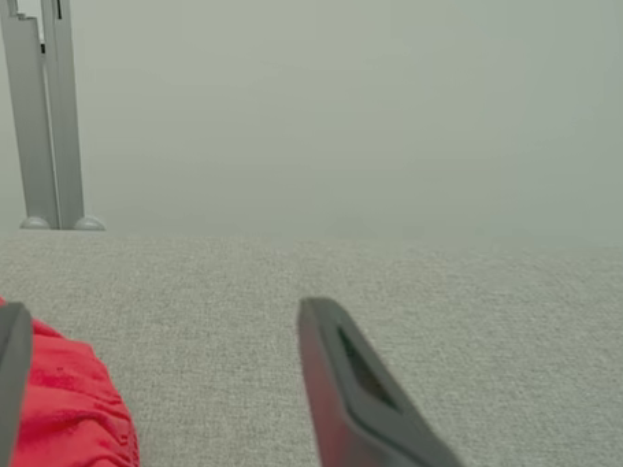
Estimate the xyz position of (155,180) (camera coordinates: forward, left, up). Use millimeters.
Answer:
(758, 175, 61)

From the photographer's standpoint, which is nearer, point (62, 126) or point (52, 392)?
point (52, 392)

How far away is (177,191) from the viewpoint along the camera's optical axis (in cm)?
76.6

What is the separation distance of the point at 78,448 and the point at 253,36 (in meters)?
0.565

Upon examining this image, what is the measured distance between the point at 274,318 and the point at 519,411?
4.77 inches

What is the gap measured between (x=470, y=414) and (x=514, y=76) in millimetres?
506

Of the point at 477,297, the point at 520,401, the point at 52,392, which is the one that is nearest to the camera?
the point at 52,392

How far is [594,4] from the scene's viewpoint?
0.723 metres

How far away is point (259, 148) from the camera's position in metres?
0.753

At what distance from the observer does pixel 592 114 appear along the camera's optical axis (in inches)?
30.24

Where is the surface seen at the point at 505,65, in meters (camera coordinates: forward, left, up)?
(0.739, -0.185, 0.165)

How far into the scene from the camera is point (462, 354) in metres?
0.356

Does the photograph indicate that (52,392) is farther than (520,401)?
No

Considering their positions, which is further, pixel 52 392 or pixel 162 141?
pixel 162 141

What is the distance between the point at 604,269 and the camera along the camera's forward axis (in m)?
0.469

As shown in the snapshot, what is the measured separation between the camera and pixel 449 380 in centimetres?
33.4

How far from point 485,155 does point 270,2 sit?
277 millimetres

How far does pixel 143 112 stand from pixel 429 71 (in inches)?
11.62

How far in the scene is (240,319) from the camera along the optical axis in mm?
359

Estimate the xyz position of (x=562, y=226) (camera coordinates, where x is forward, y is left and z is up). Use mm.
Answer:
(820, -264, 5)

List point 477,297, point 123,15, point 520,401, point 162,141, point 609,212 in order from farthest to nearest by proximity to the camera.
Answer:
point 609,212 > point 162,141 > point 123,15 > point 477,297 > point 520,401

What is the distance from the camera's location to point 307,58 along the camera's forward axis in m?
0.717

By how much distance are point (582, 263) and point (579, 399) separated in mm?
155
